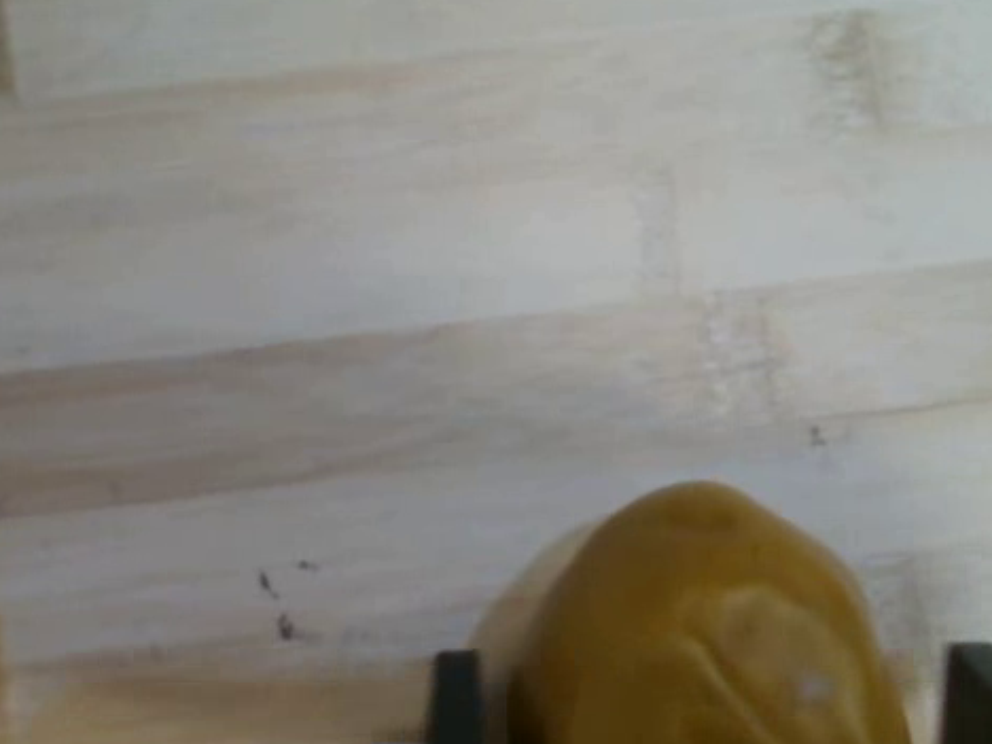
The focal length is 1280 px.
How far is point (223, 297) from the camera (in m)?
0.220
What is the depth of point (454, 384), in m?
0.219
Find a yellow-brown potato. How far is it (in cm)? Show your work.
Pixel: (711, 723)
Edge pixels: (512, 703), (891, 685)
Size in the image = √((891 − 512)² + (703 − 685)²) = 379 px
Real size ≈ 5.1 cm
Depth = focal length × real size / size in the image = 1280 × 5.1 / 379 = 17.2 cm
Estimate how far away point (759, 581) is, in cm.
16.7
